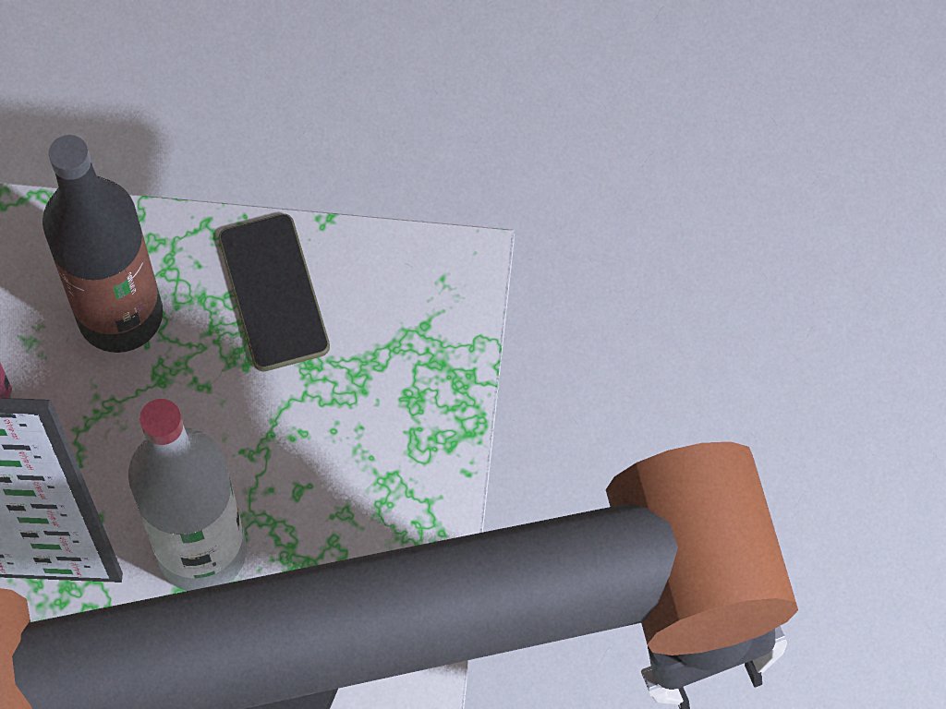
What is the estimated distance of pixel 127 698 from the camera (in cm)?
146.4

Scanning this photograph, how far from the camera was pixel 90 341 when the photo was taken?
2.17 metres

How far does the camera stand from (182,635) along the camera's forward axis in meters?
1.48

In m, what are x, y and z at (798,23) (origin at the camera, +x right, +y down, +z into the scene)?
(0.398, -0.404, 3.045)

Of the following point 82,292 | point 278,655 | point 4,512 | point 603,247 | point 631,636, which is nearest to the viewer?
point 278,655

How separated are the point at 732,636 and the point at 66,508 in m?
0.52

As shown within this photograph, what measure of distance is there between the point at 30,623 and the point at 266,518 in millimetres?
638

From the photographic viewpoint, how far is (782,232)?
9.624 feet

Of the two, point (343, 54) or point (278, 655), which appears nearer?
point (278, 655)

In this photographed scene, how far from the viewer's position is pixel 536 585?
5.074ft

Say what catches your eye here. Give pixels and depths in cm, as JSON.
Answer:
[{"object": "bottle", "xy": [186, 500], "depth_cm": 190.3}]

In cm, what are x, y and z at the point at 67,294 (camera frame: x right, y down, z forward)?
(-34.1, -5.0, 210.1)

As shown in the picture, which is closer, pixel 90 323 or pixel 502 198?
pixel 90 323

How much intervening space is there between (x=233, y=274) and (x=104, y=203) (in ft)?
0.78

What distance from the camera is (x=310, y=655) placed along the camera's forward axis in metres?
1.50

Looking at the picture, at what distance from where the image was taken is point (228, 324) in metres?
2.18

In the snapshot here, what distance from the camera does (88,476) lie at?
212.7 cm

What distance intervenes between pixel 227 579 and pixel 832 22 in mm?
1303
